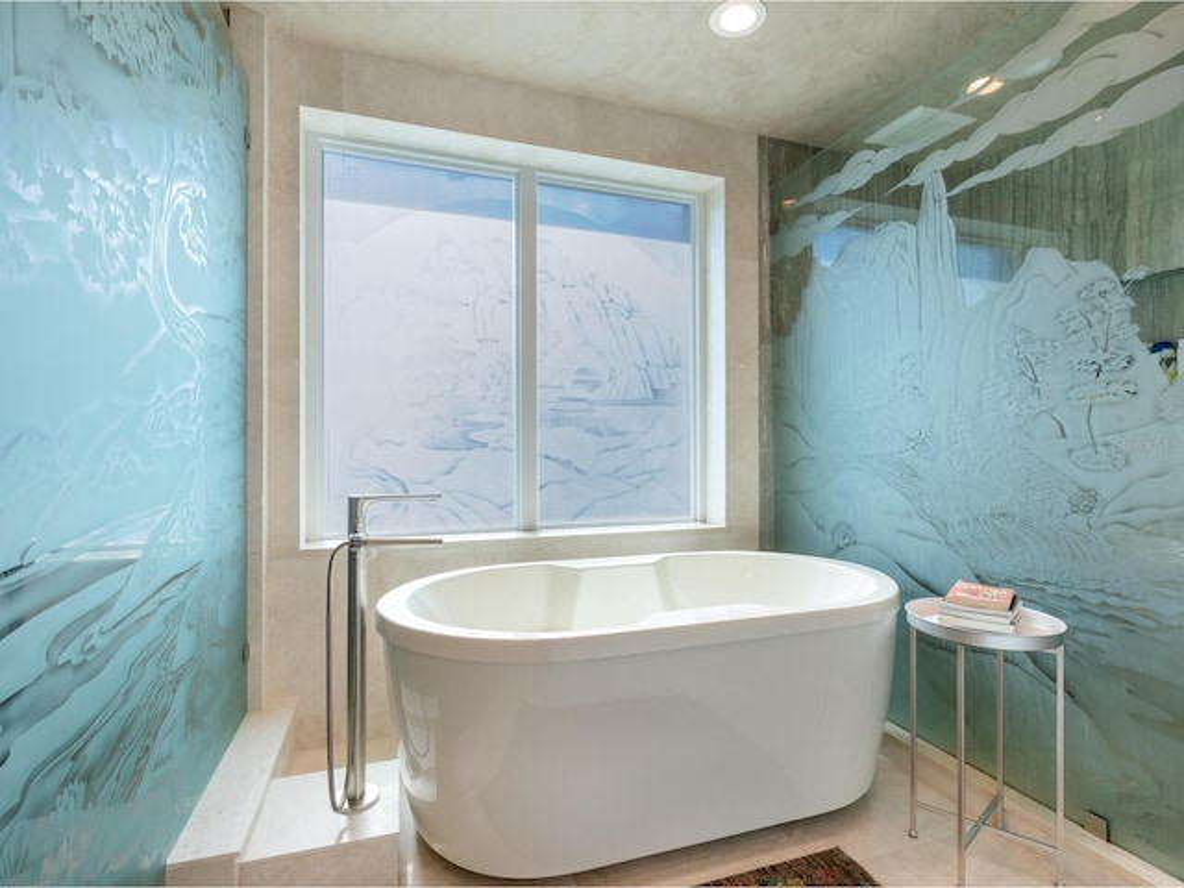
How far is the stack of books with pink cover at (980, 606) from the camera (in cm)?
156.1
